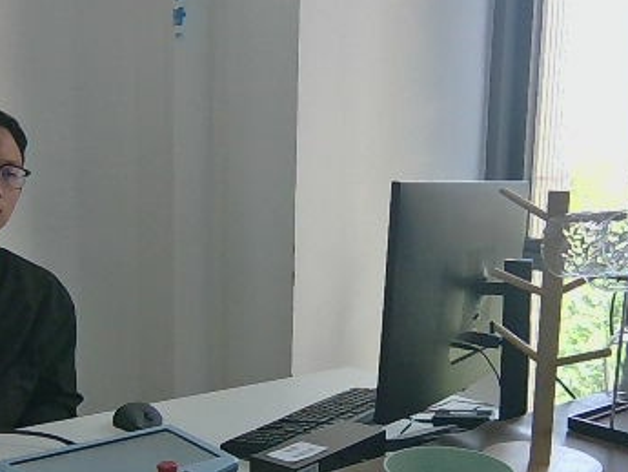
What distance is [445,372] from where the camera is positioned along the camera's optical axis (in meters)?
1.225

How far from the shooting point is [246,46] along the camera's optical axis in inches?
105.99

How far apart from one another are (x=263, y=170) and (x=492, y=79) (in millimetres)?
1093

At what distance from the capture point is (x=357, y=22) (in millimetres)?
2741

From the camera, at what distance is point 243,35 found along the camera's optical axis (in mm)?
2695

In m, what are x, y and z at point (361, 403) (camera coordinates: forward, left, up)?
(1.572, -0.089, -0.315)

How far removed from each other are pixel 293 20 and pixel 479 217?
56.69 inches

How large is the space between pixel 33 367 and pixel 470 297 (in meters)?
0.902

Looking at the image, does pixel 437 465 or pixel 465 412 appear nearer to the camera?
pixel 437 465

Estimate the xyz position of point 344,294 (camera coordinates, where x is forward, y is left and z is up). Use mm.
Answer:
(2782, -102, -192)

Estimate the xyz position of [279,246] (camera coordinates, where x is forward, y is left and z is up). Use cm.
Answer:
(263.6, 10.8, -3.5)

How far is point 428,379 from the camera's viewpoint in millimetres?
1185

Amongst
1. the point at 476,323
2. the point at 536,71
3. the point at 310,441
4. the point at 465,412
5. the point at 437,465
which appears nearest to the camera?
the point at 437,465

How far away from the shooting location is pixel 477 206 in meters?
1.277

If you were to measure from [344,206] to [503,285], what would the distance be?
1.489 metres

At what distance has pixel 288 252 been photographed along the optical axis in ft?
8.576

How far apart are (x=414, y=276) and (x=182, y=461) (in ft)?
1.462

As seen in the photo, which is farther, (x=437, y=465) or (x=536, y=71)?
(x=536, y=71)

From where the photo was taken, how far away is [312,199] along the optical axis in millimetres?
2640

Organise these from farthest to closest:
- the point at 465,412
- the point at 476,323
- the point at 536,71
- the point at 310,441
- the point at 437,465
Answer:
the point at 536,71, the point at 465,412, the point at 476,323, the point at 310,441, the point at 437,465

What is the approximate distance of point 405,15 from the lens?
2901 mm

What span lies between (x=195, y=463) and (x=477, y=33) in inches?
93.88
